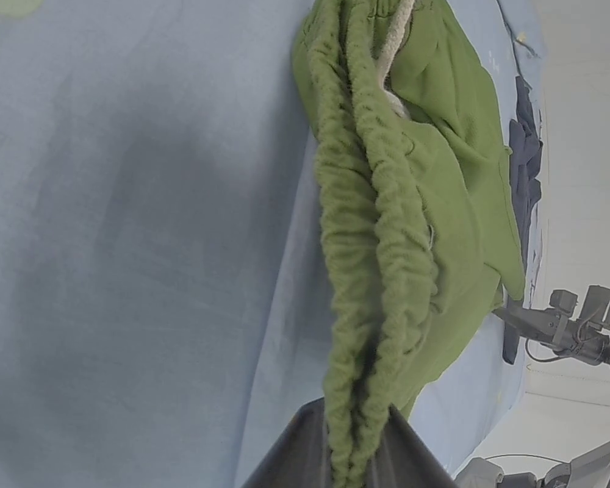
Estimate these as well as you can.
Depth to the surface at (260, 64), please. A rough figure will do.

About 12 centimetres.

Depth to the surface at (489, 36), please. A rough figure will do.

About 43 centimetres.

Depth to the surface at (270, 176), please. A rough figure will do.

About 13 centimetres.

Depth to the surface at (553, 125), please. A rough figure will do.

About 98 centimetres.

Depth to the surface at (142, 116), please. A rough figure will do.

About 9 centimetres.

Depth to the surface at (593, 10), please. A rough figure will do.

About 92 centimetres.

